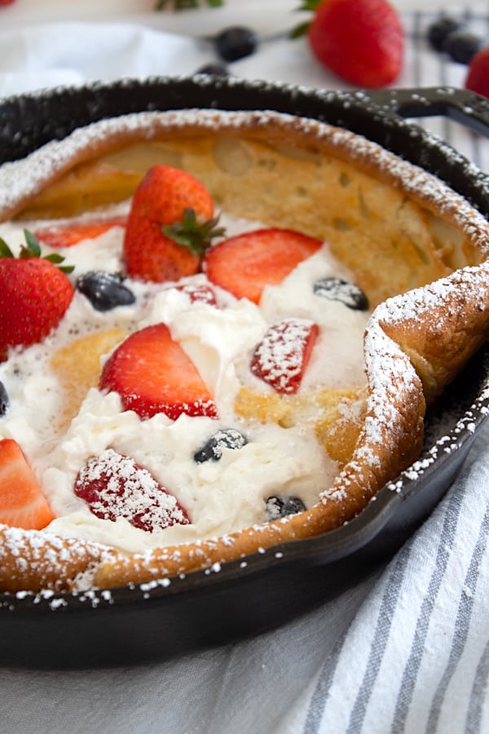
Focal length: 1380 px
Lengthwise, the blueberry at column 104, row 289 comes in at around 1.7 centimetres.
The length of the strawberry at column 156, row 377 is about 3.0 centimetres.
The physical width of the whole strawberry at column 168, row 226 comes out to 2.6 centimetres.
